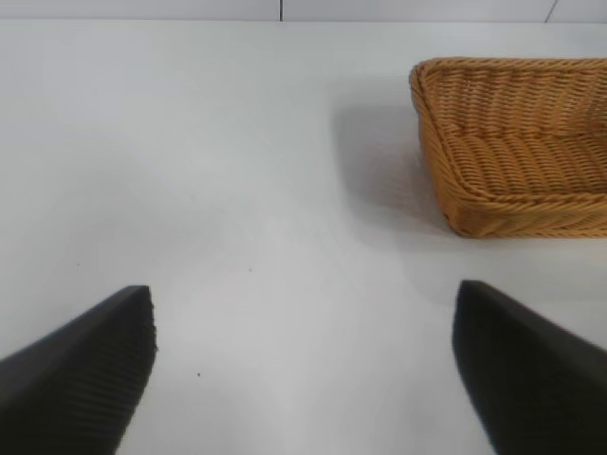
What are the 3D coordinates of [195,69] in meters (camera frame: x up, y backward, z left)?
(0.174, -0.591, 0.136)

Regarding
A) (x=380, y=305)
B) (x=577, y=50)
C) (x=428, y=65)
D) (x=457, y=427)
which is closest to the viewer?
(x=457, y=427)

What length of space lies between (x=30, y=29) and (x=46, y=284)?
1.270 feet

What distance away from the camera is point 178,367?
1.184 ft

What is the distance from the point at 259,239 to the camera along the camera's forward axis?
0.439 m

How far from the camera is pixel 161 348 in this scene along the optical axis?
14.54 inches

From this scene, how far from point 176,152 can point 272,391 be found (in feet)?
0.869

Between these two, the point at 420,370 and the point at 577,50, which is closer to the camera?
the point at 420,370

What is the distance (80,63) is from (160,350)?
0.387m

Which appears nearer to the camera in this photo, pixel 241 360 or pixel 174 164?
pixel 241 360

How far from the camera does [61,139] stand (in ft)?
1.647

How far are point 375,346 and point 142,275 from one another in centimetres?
19.8

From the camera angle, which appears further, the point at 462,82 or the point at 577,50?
the point at 577,50

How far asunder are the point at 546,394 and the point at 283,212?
0.384 m

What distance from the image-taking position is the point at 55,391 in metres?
0.078

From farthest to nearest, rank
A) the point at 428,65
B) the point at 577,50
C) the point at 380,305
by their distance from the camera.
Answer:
the point at 577,50
the point at 428,65
the point at 380,305

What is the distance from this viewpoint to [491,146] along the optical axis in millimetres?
521

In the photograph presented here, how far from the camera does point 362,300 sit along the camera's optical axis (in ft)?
1.332

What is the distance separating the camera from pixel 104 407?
97 mm

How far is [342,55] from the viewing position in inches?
24.80

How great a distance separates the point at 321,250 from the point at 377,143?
0.518 ft

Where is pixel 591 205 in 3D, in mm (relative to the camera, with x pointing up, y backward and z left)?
(7, -382, -218)

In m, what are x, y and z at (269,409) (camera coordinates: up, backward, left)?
(-0.137, -0.346, 0.028)
